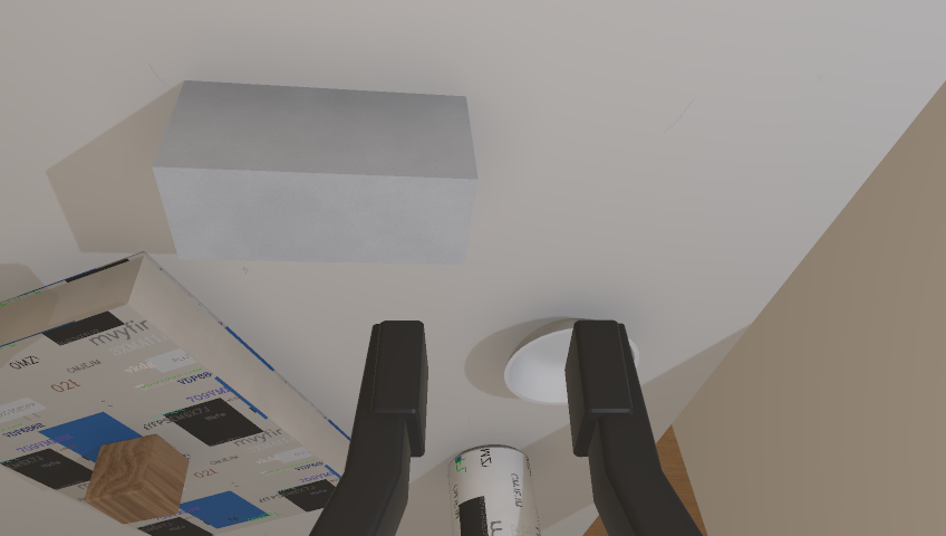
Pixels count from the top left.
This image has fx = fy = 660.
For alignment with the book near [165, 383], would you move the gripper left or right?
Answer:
Should be left.
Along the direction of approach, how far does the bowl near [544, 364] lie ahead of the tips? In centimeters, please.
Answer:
About 16 cm.
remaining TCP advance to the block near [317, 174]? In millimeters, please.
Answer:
Still 107 mm.
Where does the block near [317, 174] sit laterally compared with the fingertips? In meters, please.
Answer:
0.06 m to the left, roughly.
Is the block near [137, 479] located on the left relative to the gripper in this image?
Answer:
Yes.
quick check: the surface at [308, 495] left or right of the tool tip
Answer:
left
